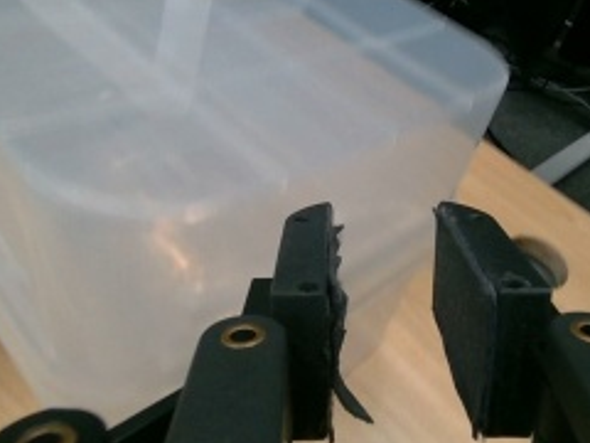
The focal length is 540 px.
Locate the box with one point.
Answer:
(129, 136)

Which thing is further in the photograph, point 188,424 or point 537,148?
point 537,148

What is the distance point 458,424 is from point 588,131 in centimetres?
158.9

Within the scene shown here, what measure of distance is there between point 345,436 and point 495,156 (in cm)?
28.2

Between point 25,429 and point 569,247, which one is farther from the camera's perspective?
point 569,247

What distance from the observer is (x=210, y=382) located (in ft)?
0.206

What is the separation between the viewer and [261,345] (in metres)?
0.069

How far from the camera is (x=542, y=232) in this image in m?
0.396

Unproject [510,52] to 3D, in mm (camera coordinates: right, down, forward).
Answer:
(744, -583, 1775)

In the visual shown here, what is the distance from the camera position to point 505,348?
0.073 m

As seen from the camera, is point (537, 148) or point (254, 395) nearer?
point (254, 395)

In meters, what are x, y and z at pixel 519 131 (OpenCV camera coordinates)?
(0.678, -0.270, 1.552)

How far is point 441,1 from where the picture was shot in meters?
1.702

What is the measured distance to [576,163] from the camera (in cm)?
144.5

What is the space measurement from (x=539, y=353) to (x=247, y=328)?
0.130 ft

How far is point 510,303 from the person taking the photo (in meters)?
0.071

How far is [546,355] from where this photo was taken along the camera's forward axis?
0.068 meters

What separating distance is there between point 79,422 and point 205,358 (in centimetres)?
1.5
